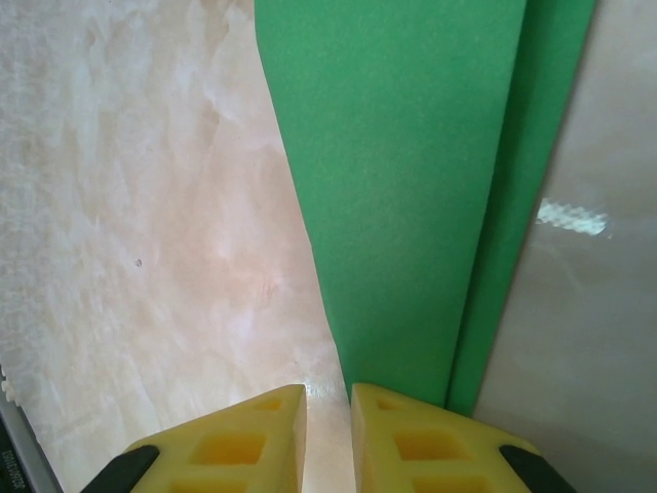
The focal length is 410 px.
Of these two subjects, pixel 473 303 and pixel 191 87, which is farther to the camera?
pixel 191 87

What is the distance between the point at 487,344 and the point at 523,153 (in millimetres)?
36

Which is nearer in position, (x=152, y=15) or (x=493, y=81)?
(x=493, y=81)

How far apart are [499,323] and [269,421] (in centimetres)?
4.6

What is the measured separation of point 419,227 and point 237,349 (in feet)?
0.237

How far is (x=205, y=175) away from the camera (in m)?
0.131

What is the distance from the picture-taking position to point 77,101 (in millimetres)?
197

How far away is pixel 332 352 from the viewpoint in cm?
10.1

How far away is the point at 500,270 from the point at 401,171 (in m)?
0.028

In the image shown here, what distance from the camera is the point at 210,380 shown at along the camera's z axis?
0.444 ft

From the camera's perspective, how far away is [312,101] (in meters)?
0.099

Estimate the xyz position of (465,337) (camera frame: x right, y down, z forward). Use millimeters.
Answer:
(27, 17, 80)

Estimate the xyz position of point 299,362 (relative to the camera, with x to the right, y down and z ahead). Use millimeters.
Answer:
(-8, 30, 108)

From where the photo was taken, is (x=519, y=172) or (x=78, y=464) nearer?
(x=519, y=172)

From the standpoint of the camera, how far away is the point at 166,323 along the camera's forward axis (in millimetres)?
152

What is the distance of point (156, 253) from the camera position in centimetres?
15.4

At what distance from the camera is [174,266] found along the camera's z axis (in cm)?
14.6

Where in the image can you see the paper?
(401, 185)
